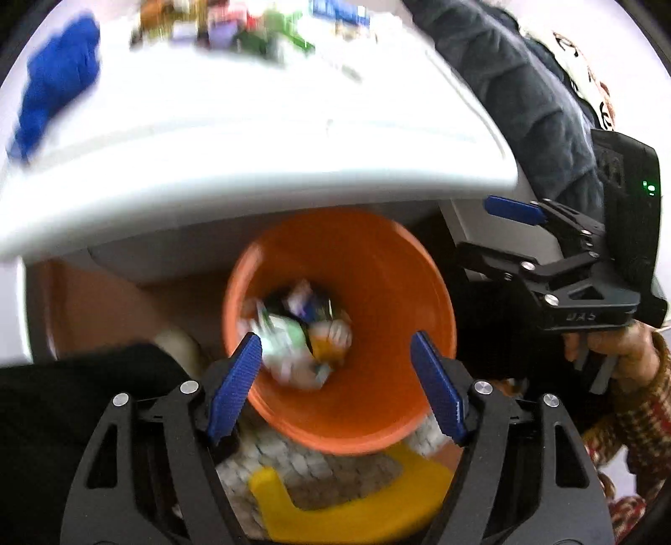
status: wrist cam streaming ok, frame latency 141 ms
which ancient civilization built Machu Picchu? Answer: The Inca built Machu Picchu.
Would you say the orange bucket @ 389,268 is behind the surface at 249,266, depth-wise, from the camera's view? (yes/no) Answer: Yes
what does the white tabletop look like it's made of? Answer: It looks like it's made of plastic.
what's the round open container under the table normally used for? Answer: It's normally used for holding trash or other loose items.
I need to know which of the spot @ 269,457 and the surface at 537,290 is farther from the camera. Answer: spot @ 269,457
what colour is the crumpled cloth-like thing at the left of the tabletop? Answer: It's blue.
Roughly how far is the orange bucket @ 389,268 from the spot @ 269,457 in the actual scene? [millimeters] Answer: 415
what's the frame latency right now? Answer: 141 ms
